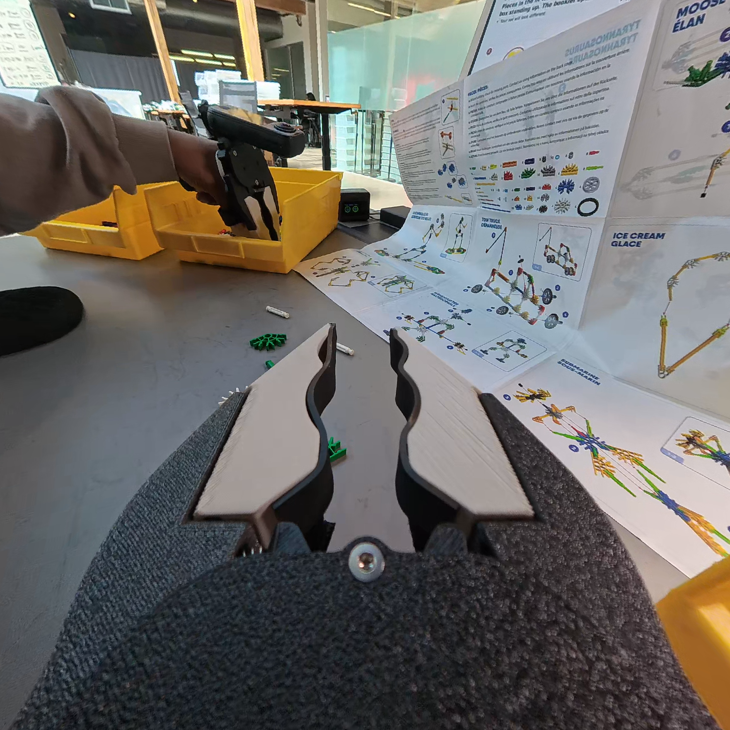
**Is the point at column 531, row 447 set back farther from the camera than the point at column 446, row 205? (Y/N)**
N

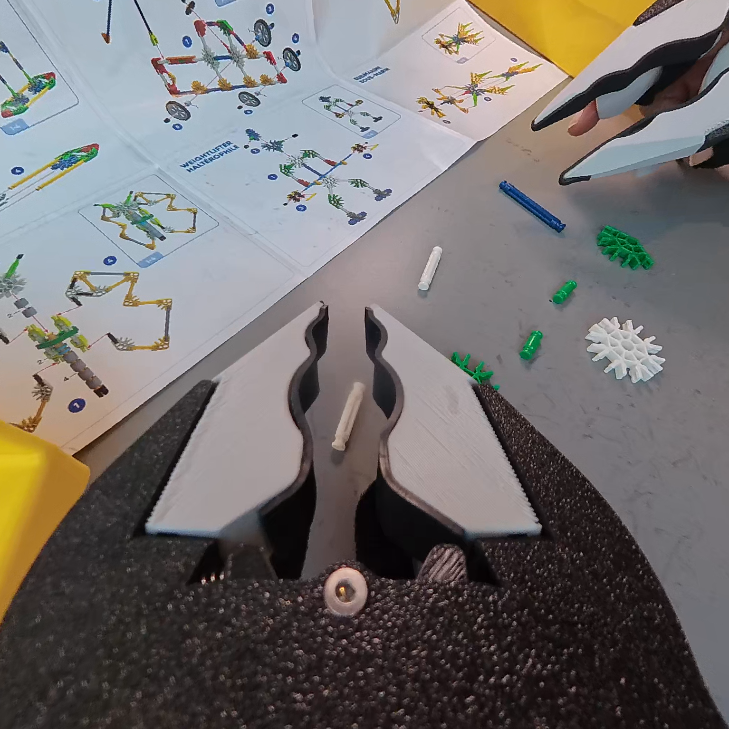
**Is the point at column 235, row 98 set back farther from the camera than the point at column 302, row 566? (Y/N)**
Y

